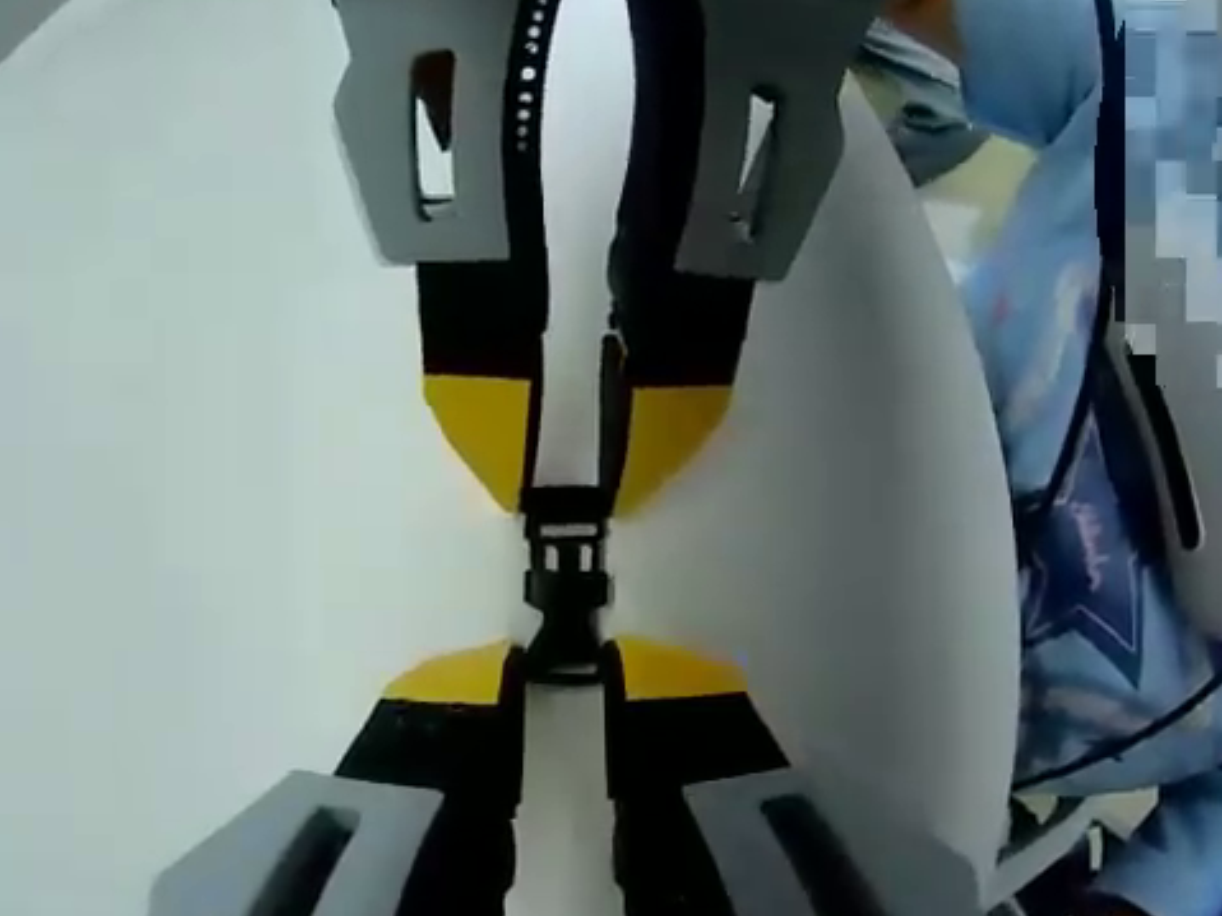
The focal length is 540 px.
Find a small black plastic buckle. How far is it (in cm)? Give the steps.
Location: (565, 519)
Edges: (526, 585), (608, 585)
Apparent size = 608 − 526 = 82 px
Physical size ≈ 1.9 cm
Depth = focal length × physical size / apparent size = 540 × 1.9 / 82 = 12.5 cm
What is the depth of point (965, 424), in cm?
14.4
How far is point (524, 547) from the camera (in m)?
0.132
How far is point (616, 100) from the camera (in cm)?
20.5
